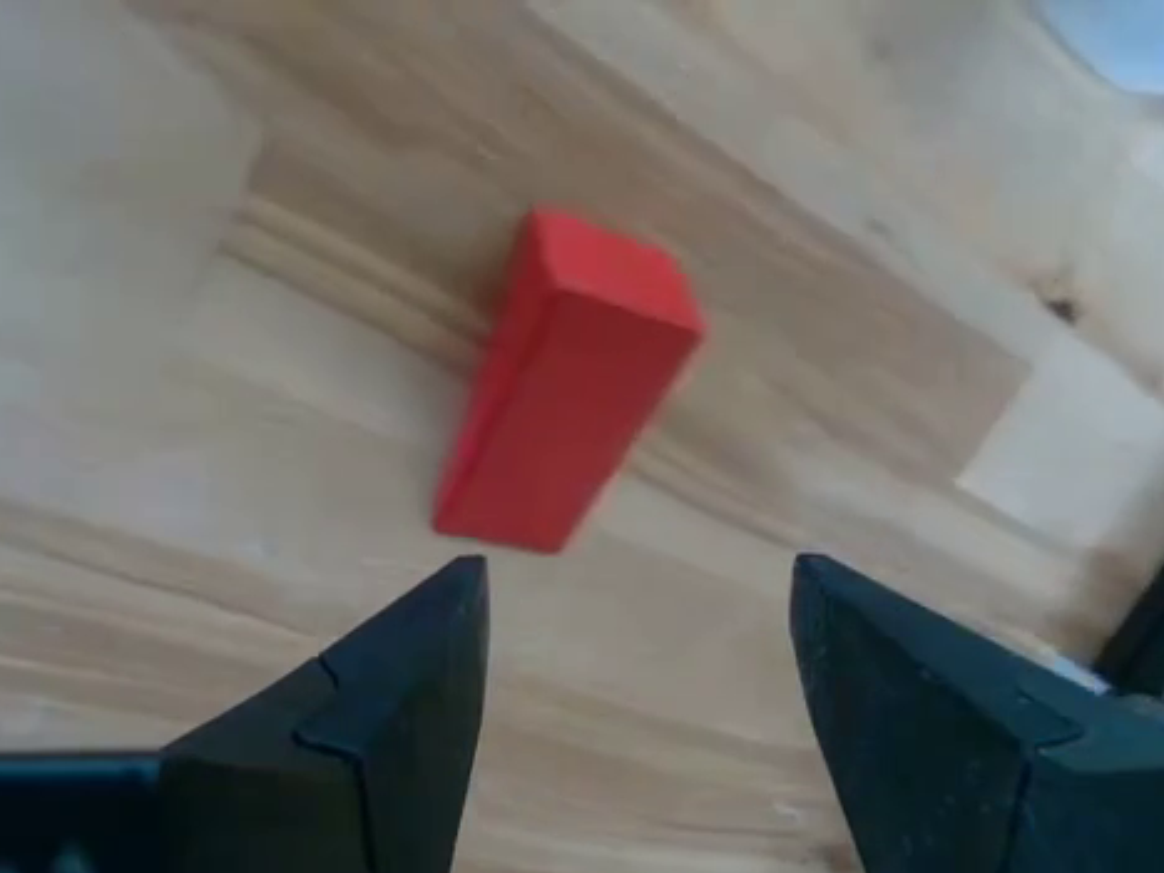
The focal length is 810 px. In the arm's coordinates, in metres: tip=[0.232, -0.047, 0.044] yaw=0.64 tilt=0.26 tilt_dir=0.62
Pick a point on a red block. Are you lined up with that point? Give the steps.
Red block: at (560, 374)
Spot straight below the gripper: (562, 459)
Error right in the image ≈ -0.001 m
Error up in the image ≈ 0.018 m
Image right, in the arm's axes = (cos(yaw), sin(yaw)) = (cos(0.64), sin(0.64)) = (0.802, 0.597)
Image up, in the arm's axes = (-sin(yaw), cos(yaw)) = (-0.597, 0.802)
Move = error right * image right + error up * image up = -0.001 * (0.802, 0.597) + 0.018 * (-0.597, 0.802) = (-0.012, 0.014) m
Target = tip + move = (0.232, -0.047) + (-0.012, 0.014) = (0.220, -0.033) m
Length of the move = sqrt((-0.012)^2 + 0.014^2) = 0.018 m
Lined up (within 0.02 m)? 0.018 < 0.02, so yes
